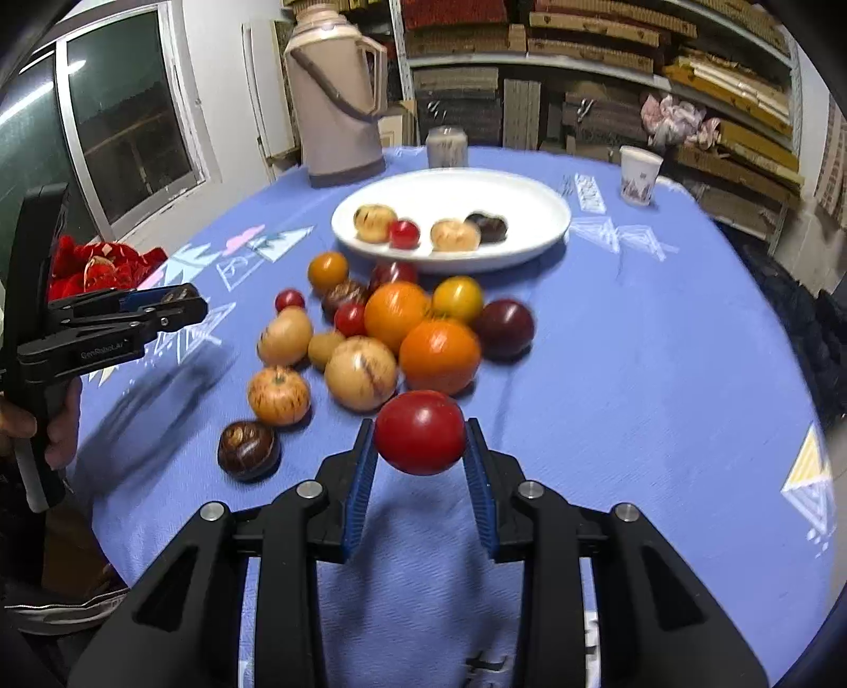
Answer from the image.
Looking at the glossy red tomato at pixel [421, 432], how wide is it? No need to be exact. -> ~3 centimetres
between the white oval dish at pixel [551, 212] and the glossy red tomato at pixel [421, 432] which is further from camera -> The white oval dish
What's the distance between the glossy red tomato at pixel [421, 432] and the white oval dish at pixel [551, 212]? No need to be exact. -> ~32 centimetres
